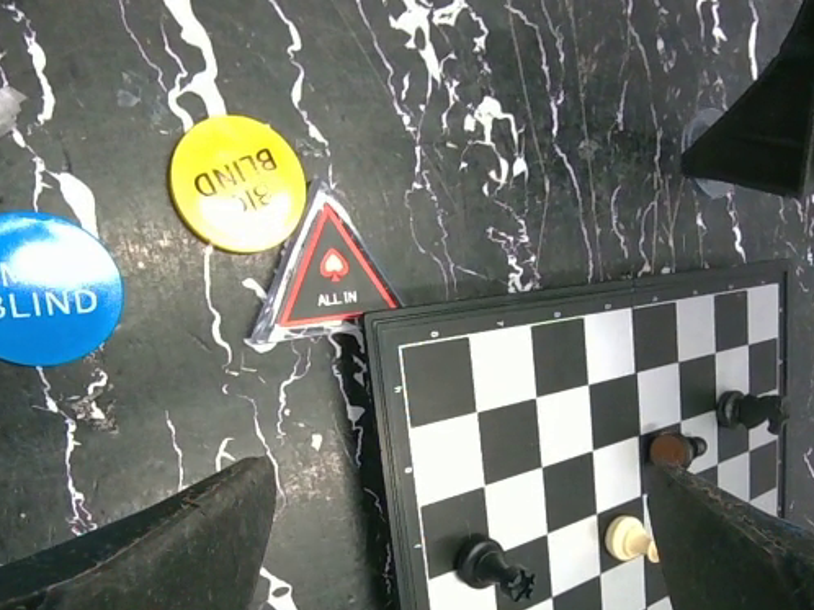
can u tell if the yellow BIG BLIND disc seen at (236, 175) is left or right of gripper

left

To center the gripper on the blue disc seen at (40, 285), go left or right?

left

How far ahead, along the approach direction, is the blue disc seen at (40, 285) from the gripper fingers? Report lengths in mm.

roughly 80 mm

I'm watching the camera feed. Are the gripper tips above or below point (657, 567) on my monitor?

above

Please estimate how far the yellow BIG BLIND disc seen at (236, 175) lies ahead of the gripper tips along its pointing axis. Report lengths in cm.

roughly 13.6 cm

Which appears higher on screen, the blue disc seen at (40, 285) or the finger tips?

the blue disc seen at (40, 285)

